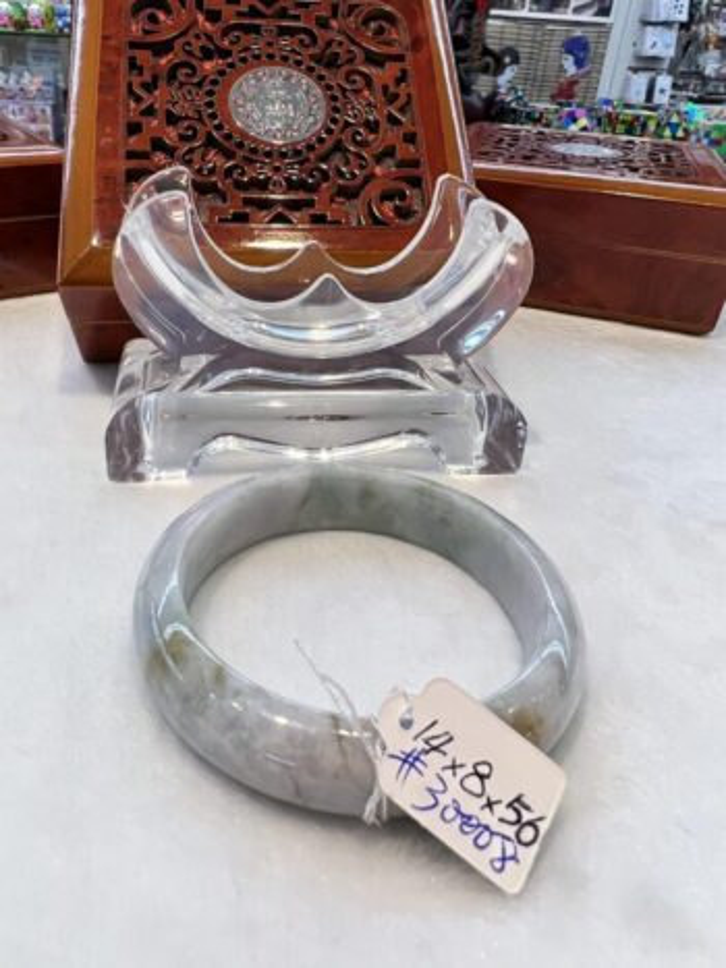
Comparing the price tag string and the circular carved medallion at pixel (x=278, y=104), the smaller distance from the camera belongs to the price tag string.
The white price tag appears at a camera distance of 190 mm.
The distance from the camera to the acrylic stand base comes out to 278 mm.
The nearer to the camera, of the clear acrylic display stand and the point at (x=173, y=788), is the point at (x=173, y=788).
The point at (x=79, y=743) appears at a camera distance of 208 mm.
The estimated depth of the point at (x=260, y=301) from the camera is 289 mm.
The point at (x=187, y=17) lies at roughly 319 mm from the camera.
